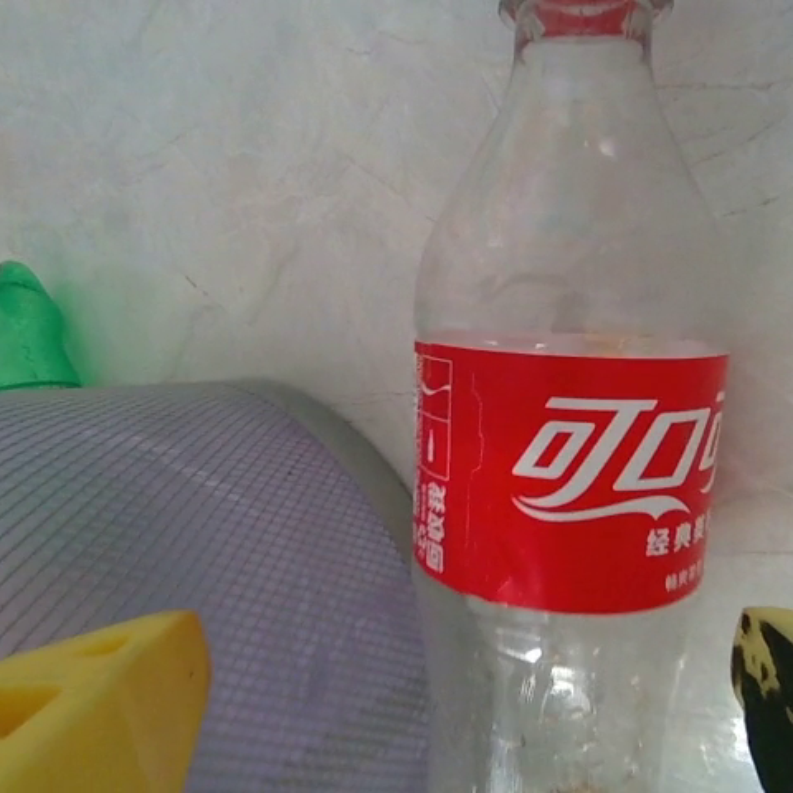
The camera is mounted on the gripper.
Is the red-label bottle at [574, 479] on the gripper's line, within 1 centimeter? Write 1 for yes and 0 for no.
0

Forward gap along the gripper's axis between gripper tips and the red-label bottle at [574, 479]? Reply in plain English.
Measured along the approach axis, the fingertips are short of the red-label bottle at [574, 479] by 25 millimeters.

